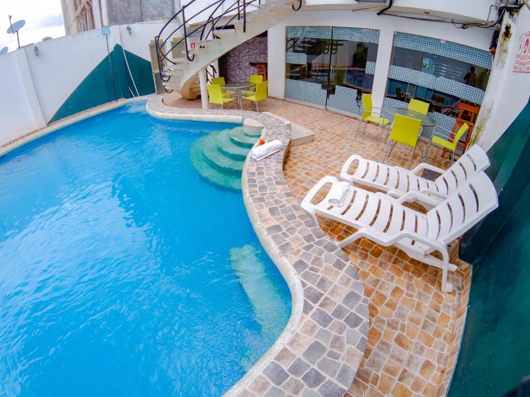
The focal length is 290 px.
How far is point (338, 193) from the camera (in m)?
3.71
